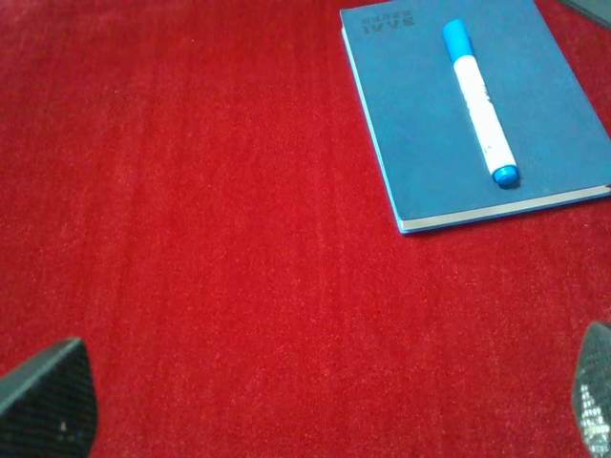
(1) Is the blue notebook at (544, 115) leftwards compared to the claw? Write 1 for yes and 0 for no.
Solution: 0
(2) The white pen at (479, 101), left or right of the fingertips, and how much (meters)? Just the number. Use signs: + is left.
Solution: -0.114
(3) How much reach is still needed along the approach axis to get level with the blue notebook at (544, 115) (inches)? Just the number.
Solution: 12.0
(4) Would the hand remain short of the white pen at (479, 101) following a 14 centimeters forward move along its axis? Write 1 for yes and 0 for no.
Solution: 1
